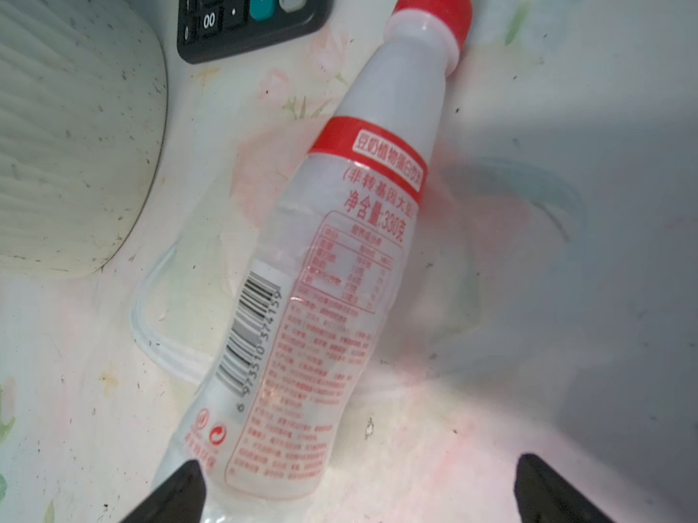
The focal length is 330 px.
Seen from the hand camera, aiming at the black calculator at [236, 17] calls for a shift up.
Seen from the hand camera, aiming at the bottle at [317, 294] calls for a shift up.
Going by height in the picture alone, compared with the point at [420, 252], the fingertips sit lower.
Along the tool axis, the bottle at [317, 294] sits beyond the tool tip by 27 mm.
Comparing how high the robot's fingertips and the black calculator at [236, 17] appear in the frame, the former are lower.
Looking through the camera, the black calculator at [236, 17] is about 188 mm away.
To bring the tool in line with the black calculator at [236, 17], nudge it left.
